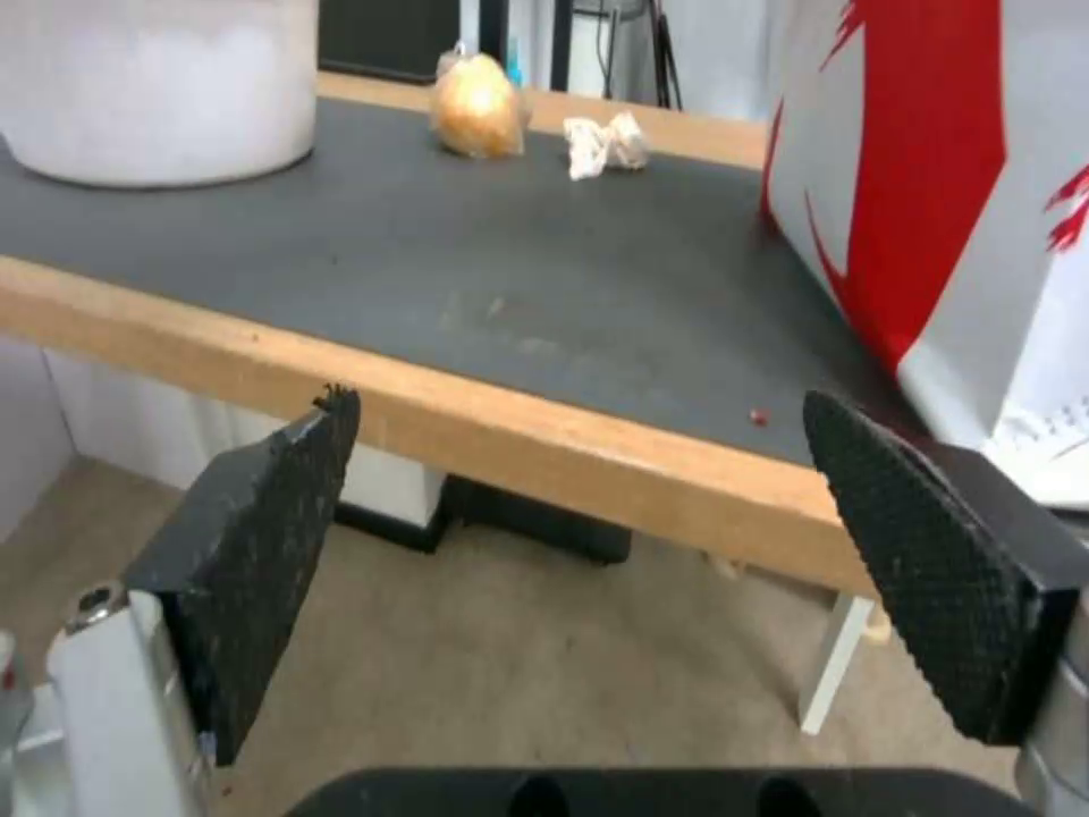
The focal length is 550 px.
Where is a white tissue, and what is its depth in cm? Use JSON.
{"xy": [614, 145], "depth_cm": 47.7}
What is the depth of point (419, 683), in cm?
102.5
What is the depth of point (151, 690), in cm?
6.5
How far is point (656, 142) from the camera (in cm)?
60.3
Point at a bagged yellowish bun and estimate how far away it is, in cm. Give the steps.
Pixel: (478, 117)
Edge pixels: (433, 96), (522, 109)
Size in pixels = sqrt((522 - 433)**2 + (109 - 96)**2) = 90 px
Actual size ~ 7.7 cm
Distance from the camera = focal length * actual size / size in pixels = 550 * 7.7 / 90 = 47.1 cm
